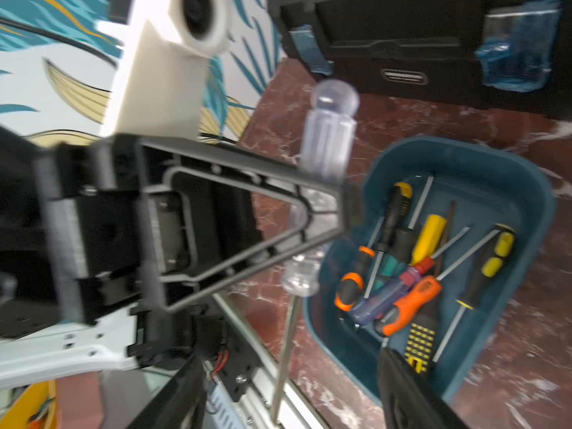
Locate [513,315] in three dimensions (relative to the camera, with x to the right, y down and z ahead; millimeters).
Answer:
(218, 90, 241)

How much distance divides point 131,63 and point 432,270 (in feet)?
1.020

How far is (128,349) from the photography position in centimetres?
31.8

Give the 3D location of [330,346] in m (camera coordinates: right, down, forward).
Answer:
(0.049, 0.135, 0.280)

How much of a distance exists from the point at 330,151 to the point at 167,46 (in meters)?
0.087

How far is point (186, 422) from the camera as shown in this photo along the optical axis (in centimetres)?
7.9

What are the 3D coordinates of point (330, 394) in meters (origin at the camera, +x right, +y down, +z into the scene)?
(0.056, 0.210, 0.318)

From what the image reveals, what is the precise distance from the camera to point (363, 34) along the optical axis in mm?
309

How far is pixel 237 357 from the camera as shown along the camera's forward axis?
410 mm

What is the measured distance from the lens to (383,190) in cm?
33.2

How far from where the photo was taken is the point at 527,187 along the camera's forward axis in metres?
0.229

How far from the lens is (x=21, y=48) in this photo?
404mm

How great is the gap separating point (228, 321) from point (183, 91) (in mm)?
393

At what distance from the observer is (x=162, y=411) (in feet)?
0.217

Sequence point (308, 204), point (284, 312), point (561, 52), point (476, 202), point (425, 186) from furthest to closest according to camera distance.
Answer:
point (284, 312), point (425, 186), point (476, 202), point (561, 52), point (308, 204)

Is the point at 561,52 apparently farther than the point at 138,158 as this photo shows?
Yes

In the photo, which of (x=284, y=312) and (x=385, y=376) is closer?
(x=385, y=376)

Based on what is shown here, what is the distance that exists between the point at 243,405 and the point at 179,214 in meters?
0.384

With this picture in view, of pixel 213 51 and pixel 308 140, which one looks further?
pixel 213 51

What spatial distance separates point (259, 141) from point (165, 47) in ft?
1.530

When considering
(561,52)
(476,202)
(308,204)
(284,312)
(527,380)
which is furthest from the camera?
(284,312)

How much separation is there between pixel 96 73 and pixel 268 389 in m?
0.574

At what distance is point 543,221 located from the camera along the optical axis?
200 millimetres
